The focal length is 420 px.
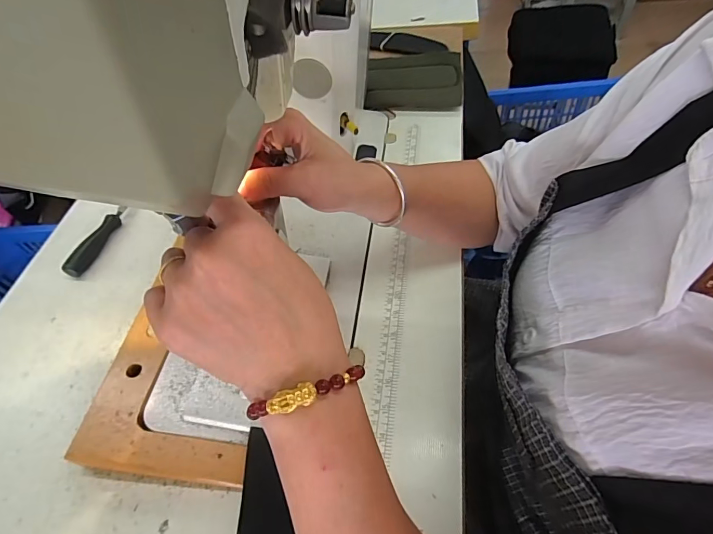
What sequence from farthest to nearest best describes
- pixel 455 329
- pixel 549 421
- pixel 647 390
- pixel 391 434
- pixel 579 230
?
pixel 455 329
pixel 391 434
pixel 579 230
pixel 549 421
pixel 647 390

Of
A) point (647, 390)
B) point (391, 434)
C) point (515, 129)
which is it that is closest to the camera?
point (647, 390)

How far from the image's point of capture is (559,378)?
0.262 metres

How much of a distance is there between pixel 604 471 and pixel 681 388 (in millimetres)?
65

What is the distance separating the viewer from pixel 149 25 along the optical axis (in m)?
0.103

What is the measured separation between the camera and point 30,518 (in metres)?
0.363

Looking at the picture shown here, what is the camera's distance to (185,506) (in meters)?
0.357

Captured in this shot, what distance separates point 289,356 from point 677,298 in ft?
0.654

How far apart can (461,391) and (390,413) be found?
70mm

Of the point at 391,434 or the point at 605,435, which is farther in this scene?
the point at 391,434

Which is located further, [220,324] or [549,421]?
[549,421]

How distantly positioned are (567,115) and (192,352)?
3.493 feet

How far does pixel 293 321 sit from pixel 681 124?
0.255 metres

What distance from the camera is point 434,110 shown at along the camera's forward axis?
652 millimetres

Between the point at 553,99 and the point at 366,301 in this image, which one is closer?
the point at 366,301

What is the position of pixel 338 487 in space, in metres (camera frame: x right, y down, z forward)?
(-0.009, 0.110, 0.207)

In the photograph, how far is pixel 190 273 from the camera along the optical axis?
0.202 m

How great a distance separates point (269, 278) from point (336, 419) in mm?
80

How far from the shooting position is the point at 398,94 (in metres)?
0.670

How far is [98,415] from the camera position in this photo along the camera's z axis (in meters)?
0.385

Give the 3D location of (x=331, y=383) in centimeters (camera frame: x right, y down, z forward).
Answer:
(-1.3, 6.0, 21.5)

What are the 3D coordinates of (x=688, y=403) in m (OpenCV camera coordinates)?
(0.149, 0.061, 0.186)

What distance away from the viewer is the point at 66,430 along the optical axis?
1.334ft
